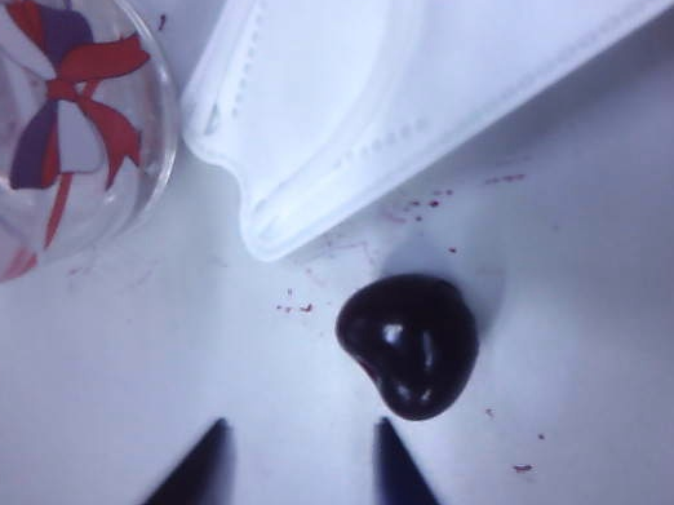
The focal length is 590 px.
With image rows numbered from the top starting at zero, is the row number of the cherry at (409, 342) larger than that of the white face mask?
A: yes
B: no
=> A
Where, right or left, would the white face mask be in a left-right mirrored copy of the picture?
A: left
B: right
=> A
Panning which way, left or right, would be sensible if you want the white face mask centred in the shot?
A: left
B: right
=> B
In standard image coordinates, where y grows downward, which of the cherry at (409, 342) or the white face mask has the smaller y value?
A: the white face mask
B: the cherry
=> A
